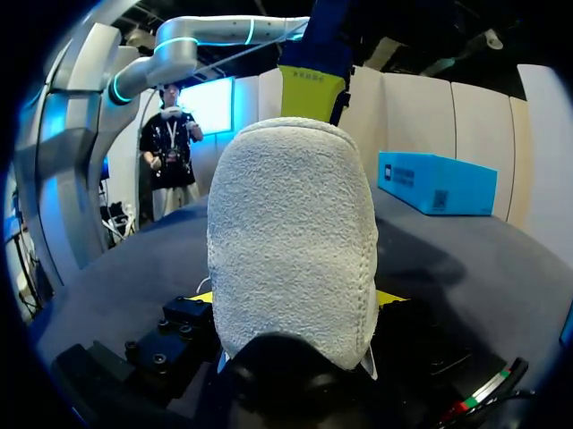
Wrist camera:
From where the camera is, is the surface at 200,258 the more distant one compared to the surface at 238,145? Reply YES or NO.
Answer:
YES
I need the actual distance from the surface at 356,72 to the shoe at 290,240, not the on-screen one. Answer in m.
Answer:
2.035
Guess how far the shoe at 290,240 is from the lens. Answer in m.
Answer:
0.062
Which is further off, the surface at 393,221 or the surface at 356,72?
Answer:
surface at 356,72
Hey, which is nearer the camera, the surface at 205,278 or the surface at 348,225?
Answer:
surface at 348,225
